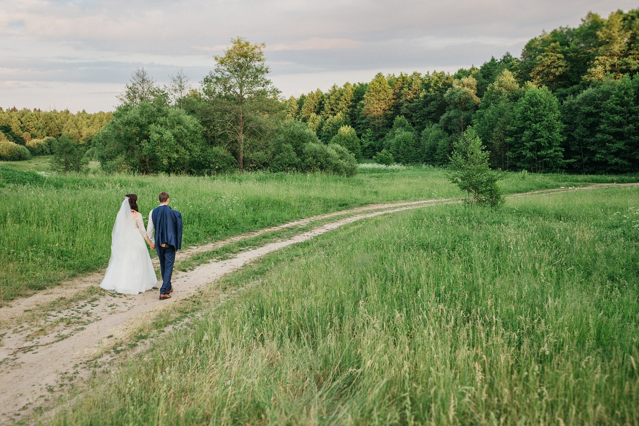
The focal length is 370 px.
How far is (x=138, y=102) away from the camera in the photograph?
41462 mm

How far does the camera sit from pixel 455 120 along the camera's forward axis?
71570mm

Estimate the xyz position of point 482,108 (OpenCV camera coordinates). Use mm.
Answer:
(29712, -18972, 67350)

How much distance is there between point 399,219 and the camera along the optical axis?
48.5ft

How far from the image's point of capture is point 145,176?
24.7m

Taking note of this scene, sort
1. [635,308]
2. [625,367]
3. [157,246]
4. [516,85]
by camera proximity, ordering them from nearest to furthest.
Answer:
1. [625,367]
2. [635,308]
3. [157,246]
4. [516,85]

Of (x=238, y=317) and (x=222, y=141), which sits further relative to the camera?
(x=222, y=141)

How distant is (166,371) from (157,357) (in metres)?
0.86

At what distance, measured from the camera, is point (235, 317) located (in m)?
5.54

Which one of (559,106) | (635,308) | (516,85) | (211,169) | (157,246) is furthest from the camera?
(516,85)

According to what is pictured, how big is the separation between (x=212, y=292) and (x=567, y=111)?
57207 millimetres

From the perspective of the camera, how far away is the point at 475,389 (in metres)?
3.16

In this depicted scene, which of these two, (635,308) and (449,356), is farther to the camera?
(635,308)

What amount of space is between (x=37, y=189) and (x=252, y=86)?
21.2m

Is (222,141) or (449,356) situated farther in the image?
(222,141)

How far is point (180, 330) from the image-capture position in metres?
5.67

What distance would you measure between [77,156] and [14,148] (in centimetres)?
3725

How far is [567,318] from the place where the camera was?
4.57 m

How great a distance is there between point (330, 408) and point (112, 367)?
3.12 metres

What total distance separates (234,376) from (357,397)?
1261mm

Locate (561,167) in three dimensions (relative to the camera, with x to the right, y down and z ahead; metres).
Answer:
(33.11, -6.17, 50.11)

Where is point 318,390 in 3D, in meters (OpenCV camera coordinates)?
(0.00, 1.79, 3.66)

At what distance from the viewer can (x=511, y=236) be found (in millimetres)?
9771
